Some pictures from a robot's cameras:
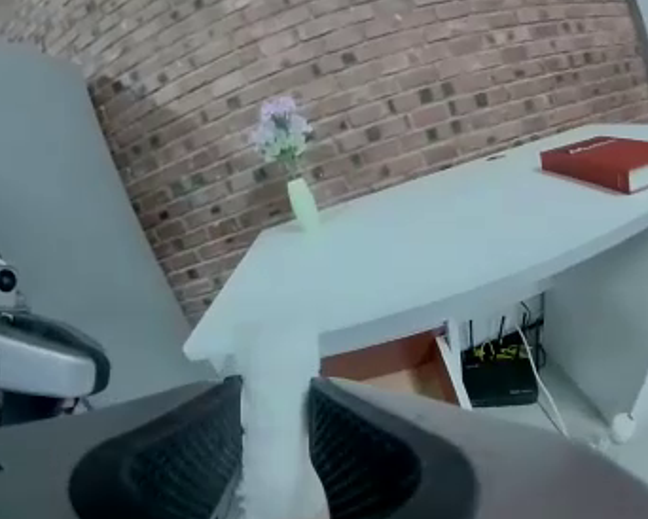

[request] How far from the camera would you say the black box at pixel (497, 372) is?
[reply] approximately 100.1 cm
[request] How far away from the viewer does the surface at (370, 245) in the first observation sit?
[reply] approximately 54.3 cm
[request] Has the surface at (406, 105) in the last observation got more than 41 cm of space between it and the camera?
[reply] yes
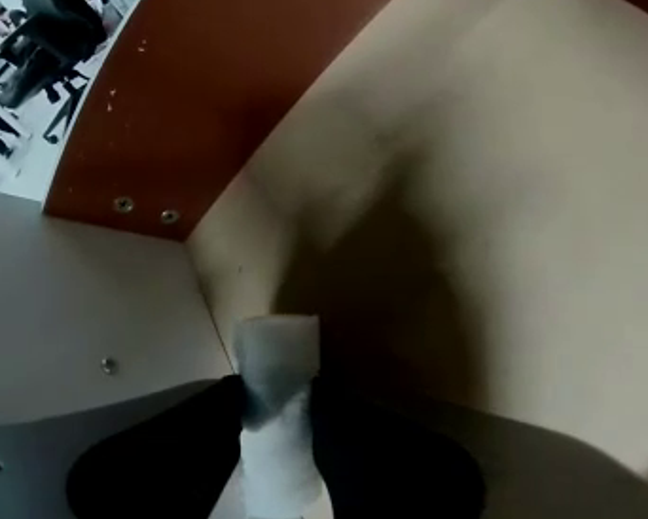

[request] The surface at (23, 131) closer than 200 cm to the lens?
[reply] yes
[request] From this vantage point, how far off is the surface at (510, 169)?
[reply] approximately 11.1 cm
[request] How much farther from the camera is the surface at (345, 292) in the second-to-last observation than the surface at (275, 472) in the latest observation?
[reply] 30.2 cm
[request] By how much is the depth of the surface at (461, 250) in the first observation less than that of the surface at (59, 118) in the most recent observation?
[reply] 38.5 cm
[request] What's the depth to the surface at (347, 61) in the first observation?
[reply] approximately 77.5 cm
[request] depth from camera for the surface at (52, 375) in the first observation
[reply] approximately 10.9 cm
